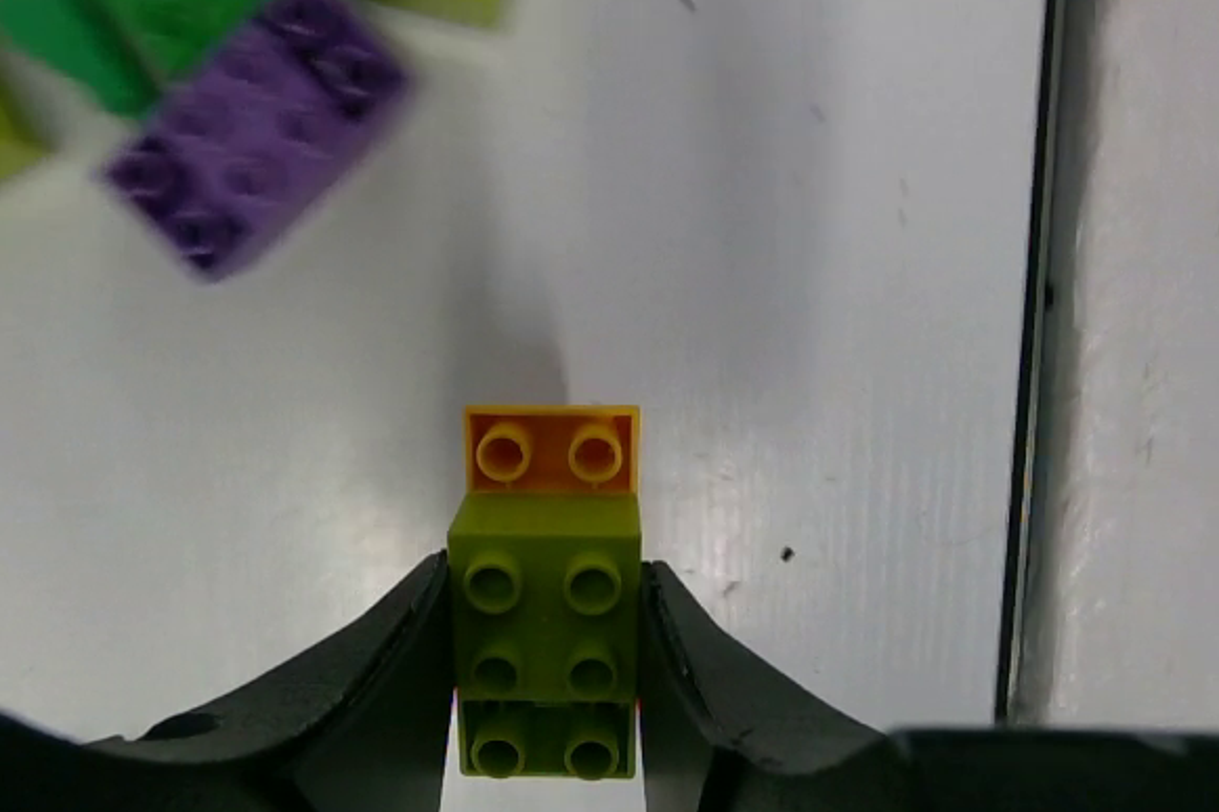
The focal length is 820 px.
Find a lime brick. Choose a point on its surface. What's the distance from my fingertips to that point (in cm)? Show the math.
Where the fingertips would meet: at (547, 575), depth ~ 14.9 cm
Lime brick: at (544, 567), depth ~ 12.9 cm
Ahead = object depth - fingertip depth = 12.9 - 14.9 = -2.0 cm
Right of the fingertips ~ 0.0 cm
Down from the fingertips ~ -0.3 cm
Total distance = sqrt(ahead**2 + right**2 + down**2) = sqrt((-2.0)**2 + 0.0**2 + (-0.3)**2) = 2.0 cm
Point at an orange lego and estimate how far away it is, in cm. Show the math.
Position in the image: (529, 450)
Edges: (551, 408), (551, 492)
Span in pixels = 492 - 408 = 84 px
Actual span ~ 1.5 cm
Distance from the camera = focal length * actual span / span in pixels = 820 * 1.5 / 84 = 14.6 cm
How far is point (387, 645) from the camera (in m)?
0.10
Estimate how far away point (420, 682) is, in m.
0.11
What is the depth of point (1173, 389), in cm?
21.2
